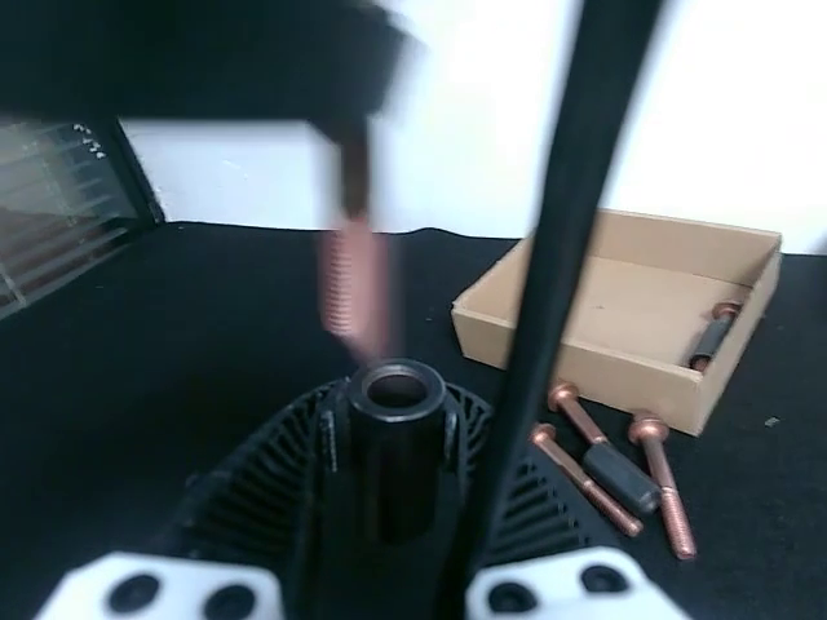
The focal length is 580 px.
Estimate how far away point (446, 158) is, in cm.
48.4
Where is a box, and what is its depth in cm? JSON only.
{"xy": [655, 271], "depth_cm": 40.9}
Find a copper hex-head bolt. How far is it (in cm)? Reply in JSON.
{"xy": [648, 432], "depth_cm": 28.6}
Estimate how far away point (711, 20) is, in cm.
35.1
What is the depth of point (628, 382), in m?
0.292
